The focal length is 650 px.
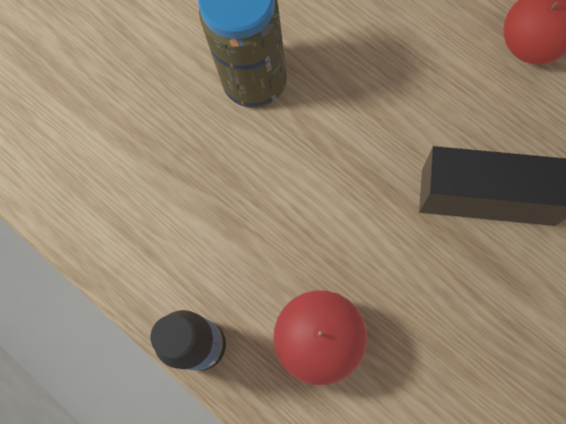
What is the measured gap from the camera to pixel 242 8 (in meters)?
0.498

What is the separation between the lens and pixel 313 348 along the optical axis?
0.503 m

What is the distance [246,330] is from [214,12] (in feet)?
0.892

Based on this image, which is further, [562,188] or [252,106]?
[252,106]

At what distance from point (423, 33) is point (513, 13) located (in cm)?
8.9

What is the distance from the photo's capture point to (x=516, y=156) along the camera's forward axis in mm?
538

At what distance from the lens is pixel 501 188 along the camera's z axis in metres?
0.531

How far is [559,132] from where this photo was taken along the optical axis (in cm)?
60.9

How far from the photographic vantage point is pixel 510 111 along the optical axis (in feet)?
2.024

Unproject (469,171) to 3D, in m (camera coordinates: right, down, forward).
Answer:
(0.155, -0.034, 0.537)

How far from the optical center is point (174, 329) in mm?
467

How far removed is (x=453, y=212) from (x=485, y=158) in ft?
0.211

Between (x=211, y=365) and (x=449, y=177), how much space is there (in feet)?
0.843

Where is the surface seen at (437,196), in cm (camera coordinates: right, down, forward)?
(13.0, -1.3, 54.1)

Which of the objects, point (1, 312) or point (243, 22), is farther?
point (1, 312)

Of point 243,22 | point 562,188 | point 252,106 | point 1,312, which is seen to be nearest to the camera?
point 243,22

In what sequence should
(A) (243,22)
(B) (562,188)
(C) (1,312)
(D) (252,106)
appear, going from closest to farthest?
(A) (243,22) < (B) (562,188) < (D) (252,106) < (C) (1,312)

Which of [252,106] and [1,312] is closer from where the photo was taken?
[252,106]

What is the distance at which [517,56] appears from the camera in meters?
0.608

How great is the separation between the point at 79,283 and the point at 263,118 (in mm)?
231

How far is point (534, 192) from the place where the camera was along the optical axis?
20.82 inches

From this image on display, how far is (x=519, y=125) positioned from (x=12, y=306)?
130.7 centimetres

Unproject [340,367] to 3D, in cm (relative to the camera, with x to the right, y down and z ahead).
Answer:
(4.6, 12.3, 50.8)
